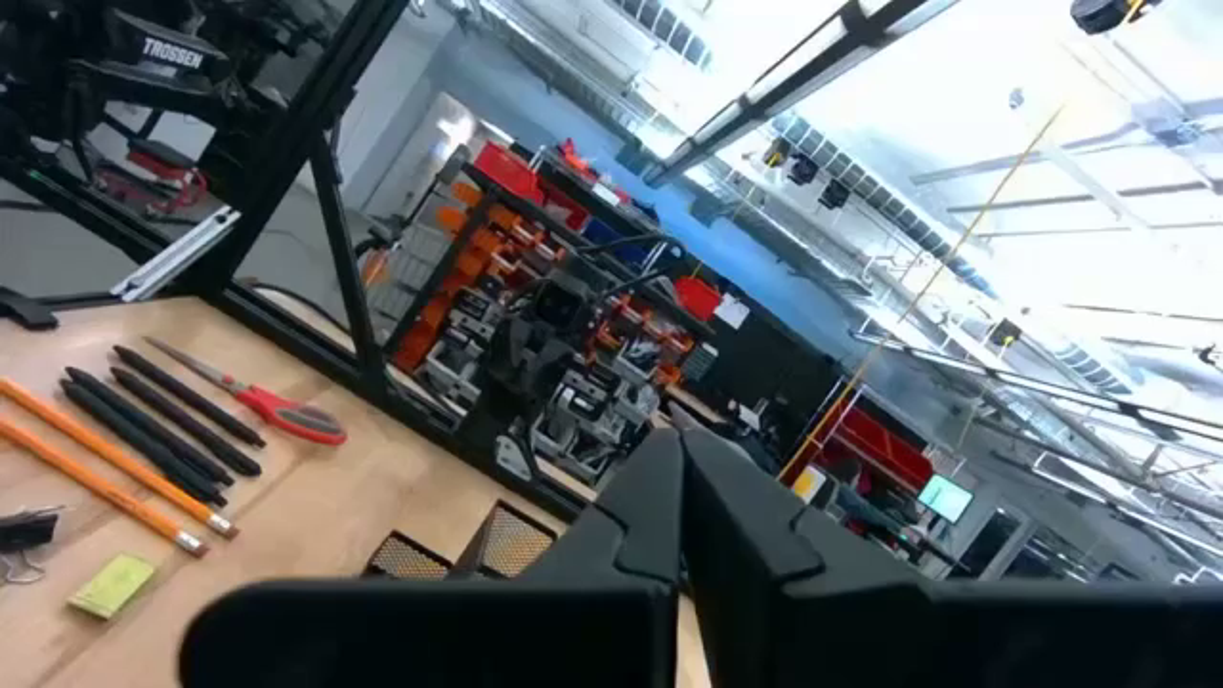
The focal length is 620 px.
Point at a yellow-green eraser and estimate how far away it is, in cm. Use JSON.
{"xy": [111, 585], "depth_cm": 31.6}
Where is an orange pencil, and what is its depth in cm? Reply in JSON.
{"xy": [10, 388], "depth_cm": 39.2}
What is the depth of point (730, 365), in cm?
419.0
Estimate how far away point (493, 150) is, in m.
2.63
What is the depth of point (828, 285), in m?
4.71
